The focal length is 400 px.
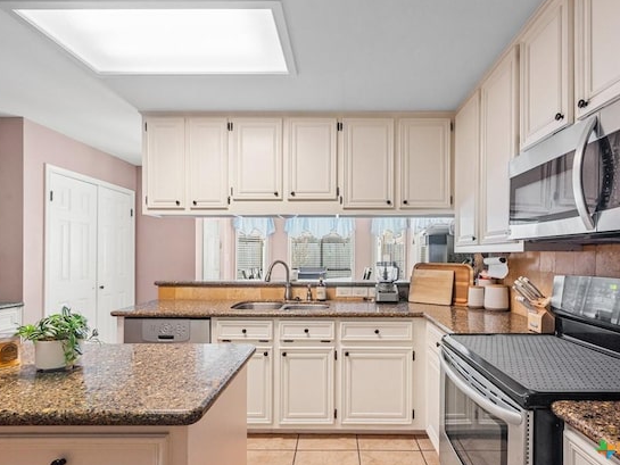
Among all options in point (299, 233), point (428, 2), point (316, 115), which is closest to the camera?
point (428, 2)

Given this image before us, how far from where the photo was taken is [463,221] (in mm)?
2677

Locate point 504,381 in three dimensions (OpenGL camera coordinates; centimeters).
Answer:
(60, -46, -120)

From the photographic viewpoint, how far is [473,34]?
1.88 meters

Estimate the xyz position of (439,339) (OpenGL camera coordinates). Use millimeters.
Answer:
(736, -604, -2228)

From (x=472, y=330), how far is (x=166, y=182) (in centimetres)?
238

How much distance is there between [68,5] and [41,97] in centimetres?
148

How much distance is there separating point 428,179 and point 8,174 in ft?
11.2

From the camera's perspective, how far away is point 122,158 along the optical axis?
4.92 m

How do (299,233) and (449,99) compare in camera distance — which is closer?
(449,99)

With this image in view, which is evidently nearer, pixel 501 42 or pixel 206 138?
pixel 501 42

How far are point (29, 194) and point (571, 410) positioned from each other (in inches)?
158

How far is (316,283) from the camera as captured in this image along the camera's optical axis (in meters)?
3.21

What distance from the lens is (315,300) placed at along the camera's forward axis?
3.14 meters

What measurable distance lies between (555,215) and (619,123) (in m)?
0.39

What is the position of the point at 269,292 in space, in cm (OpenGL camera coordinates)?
(-33, -49, -325)

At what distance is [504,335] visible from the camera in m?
1.77

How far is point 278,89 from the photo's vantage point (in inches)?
101

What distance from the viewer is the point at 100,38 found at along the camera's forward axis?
2.00 metres

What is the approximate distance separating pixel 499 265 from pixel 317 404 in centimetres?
151

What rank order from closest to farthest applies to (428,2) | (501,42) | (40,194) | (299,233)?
(428,2), (501,42), (40,194), (299,233)

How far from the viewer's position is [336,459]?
2.40 m
